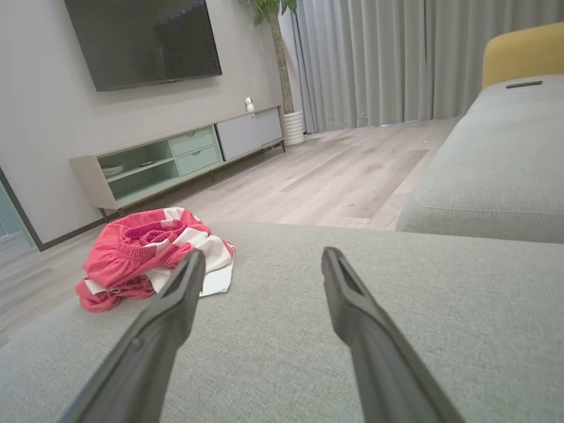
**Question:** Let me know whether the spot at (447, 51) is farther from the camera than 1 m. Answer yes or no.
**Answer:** yes

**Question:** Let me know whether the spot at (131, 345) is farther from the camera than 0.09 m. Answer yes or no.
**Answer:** no

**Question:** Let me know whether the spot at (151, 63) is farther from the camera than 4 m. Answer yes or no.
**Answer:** no

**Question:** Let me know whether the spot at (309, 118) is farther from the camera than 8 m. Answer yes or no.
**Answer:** no

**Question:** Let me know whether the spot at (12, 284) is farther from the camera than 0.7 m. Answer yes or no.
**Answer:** yes

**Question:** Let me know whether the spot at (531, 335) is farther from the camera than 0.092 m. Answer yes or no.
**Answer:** yes

